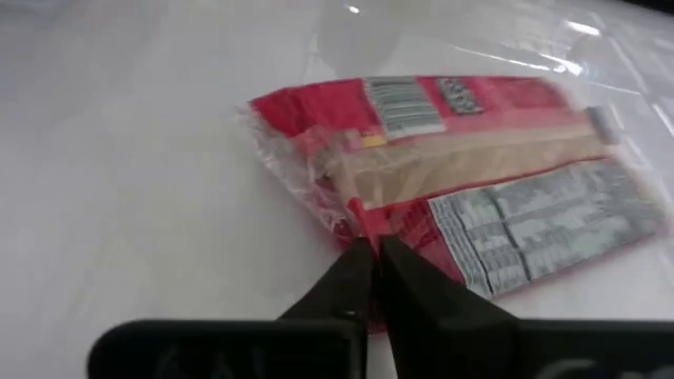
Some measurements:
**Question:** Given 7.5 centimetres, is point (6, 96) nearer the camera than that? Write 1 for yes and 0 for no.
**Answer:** 0

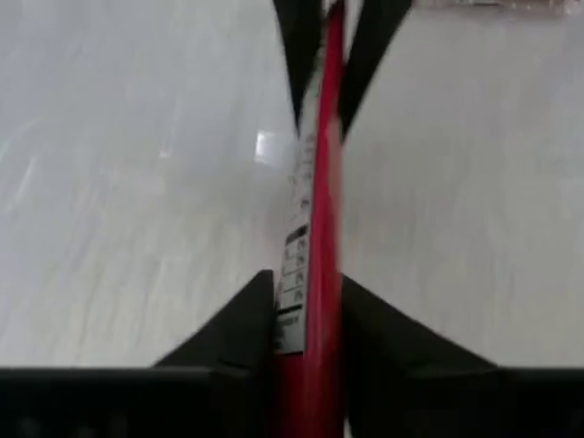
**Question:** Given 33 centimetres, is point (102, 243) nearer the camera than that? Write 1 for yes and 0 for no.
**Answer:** 1

